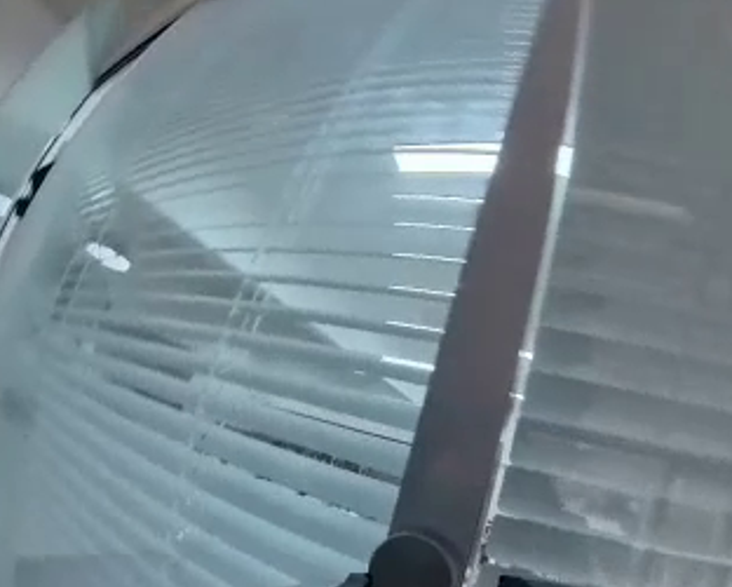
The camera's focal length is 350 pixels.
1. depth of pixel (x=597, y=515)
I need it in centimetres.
9.7cm
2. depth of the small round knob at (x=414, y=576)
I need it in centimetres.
9.2cm
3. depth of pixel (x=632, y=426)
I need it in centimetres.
10.8cm
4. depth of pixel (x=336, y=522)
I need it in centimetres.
14.5cm
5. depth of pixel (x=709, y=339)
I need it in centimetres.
11.0cm
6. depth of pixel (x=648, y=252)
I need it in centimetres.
13.9cm
